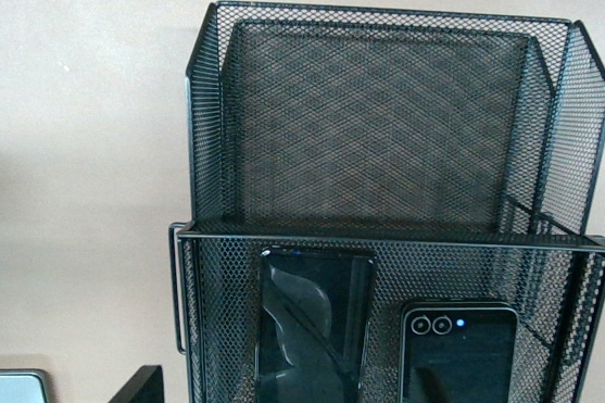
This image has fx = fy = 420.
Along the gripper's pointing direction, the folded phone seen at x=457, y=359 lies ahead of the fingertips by 98 mm.
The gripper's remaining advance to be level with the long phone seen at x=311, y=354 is 100 mm.
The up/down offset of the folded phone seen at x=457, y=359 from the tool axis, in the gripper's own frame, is 37 mm down.
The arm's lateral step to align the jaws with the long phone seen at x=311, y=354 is 7 mm to the right.
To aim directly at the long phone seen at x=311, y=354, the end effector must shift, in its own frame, down.
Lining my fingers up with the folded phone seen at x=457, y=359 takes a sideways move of 100 mm to the right.
